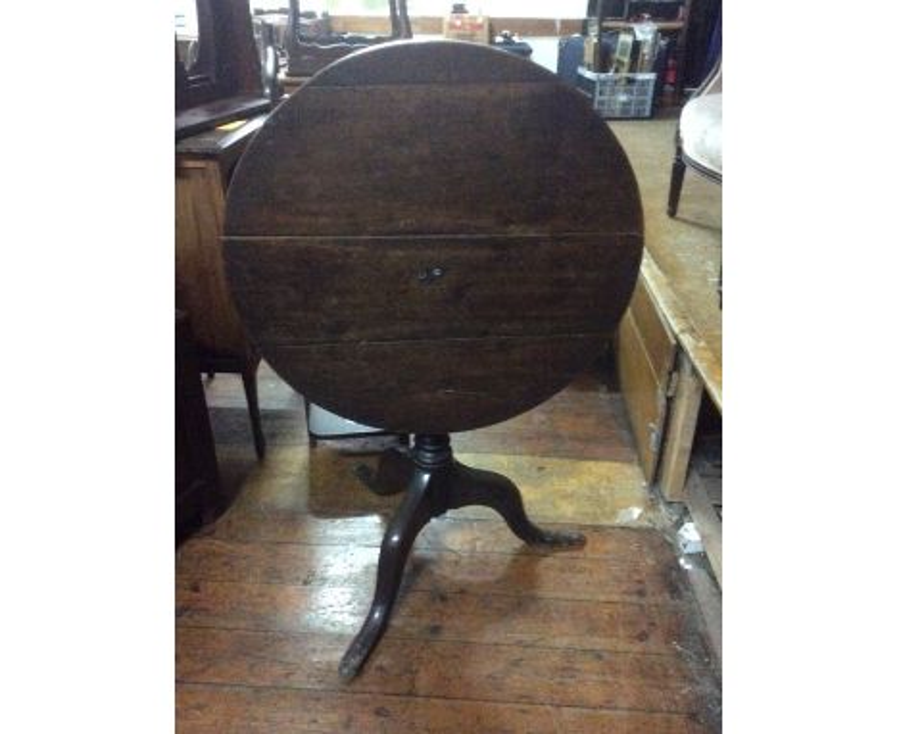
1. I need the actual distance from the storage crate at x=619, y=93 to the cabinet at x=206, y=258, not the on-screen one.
2.60 m
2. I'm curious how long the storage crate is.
0.35 m, roughly.
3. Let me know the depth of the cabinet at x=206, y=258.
I'd estimate 1.97 m.
